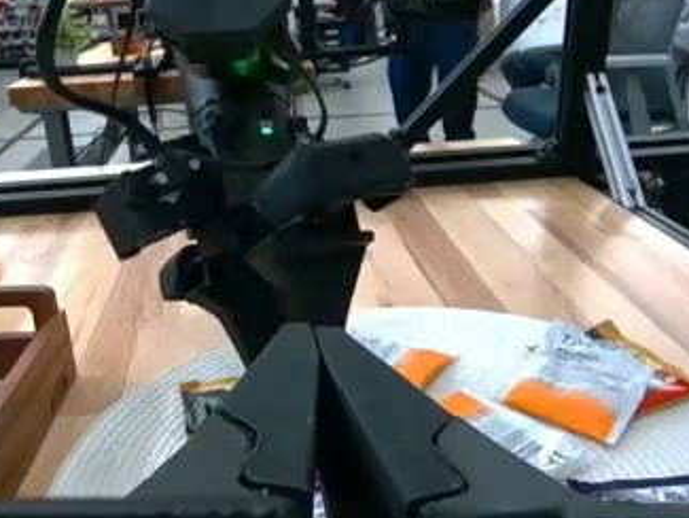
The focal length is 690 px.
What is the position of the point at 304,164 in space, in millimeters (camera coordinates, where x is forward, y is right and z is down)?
(290, -18, -40)

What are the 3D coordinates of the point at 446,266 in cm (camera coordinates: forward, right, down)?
(59.0, 8.3, 0.6)

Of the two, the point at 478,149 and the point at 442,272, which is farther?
the point at 478,149

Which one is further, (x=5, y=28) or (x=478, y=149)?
(x=5, y=28)

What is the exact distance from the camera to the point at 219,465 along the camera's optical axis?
0.063 m

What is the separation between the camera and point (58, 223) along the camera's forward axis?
0.701m

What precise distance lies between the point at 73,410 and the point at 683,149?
638 mm

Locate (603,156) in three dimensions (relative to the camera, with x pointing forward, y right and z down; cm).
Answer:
(72.2, 25.6, -10.4)

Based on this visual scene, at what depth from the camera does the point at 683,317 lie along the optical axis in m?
0.513

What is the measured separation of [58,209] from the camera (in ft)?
2.416

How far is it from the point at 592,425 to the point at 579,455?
0.029 m

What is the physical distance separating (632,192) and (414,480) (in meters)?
0.691

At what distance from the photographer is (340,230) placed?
33.1 centimetres

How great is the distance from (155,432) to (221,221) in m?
0.133

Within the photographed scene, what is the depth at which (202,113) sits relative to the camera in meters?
0.359

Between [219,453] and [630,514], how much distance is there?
0.127 feet

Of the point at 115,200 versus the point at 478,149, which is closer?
the point at 115,200

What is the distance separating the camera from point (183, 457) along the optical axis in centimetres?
6.4

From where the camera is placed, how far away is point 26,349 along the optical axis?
0.386 m

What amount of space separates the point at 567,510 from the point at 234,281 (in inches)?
13.73

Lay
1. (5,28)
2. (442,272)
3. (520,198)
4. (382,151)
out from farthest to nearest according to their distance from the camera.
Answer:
(5,28), (520,198), (442,272), (382,151)

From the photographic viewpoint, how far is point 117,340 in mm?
485

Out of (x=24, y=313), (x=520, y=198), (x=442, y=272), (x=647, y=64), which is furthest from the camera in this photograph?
(x=647, y=64)
